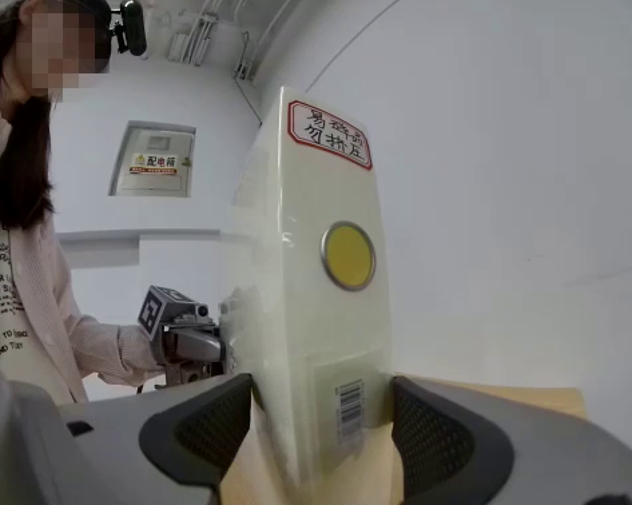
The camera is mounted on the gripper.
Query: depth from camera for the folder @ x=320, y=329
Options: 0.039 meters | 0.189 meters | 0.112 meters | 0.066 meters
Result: 0.066 meters
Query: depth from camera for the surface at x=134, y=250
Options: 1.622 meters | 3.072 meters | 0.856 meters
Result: 0.856 meters
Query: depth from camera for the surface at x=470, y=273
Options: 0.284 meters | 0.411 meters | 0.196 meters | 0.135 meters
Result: 0.411 meters
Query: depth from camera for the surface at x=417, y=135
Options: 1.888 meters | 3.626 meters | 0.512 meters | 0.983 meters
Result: 0.512 meters
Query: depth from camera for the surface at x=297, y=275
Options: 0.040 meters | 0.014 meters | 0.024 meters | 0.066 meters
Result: 0.066 meters
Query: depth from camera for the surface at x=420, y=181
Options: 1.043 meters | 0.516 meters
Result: 0.516 meters
